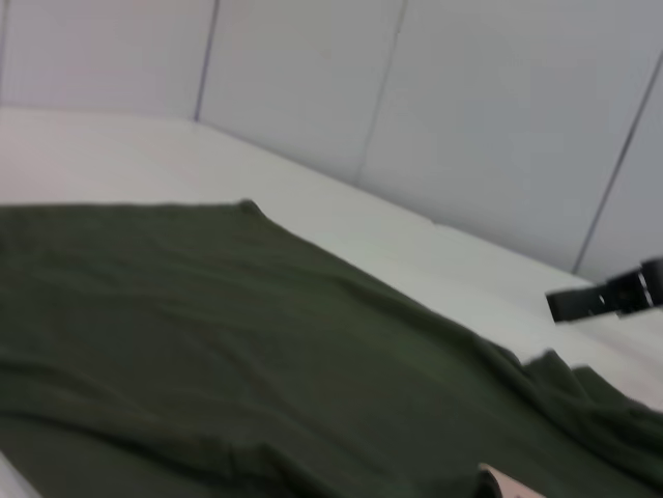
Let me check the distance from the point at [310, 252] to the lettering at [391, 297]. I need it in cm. I don't see any lettering in this image.
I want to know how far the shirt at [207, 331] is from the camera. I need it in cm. It's 46.5 centimetres away.
